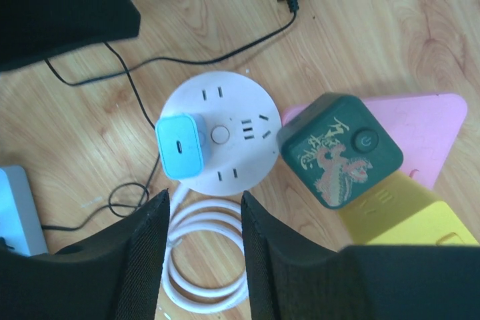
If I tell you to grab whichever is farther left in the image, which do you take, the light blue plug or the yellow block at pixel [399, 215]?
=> The light blue plug.
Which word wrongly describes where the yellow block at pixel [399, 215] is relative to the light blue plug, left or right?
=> Left.
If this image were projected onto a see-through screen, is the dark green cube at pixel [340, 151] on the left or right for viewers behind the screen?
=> Left.
